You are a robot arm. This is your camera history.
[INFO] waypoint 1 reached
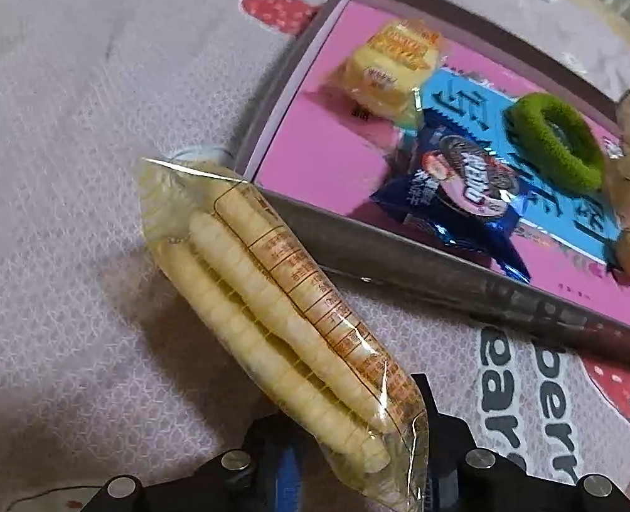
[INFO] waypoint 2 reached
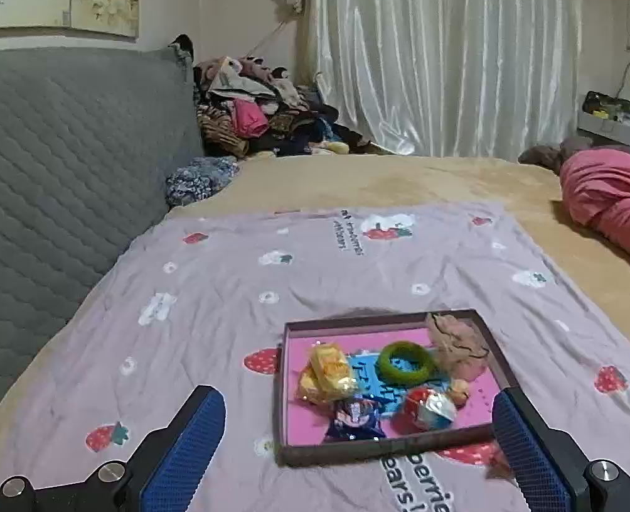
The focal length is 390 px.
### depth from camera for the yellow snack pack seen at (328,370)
45.8 centimetres

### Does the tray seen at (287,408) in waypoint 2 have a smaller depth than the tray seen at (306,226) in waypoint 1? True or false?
false

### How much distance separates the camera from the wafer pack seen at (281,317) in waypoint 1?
8.1 centimetres

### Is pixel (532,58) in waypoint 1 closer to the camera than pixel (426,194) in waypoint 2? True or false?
true

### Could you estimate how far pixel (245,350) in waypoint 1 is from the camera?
8.4 centimetres

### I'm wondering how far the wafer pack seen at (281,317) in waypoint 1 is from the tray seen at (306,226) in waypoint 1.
3.8 centimetres

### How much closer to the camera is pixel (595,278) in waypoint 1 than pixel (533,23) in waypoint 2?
206.0 centimetres

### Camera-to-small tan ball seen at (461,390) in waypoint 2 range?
43.5 centimetres

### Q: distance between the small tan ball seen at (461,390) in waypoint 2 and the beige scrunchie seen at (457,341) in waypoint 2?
8.1 centimetres

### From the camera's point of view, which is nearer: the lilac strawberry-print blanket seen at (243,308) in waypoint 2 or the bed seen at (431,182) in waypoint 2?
the lilac strawberry-print blanket

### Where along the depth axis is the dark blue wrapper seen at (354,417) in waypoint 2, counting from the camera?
41.7 centimetres

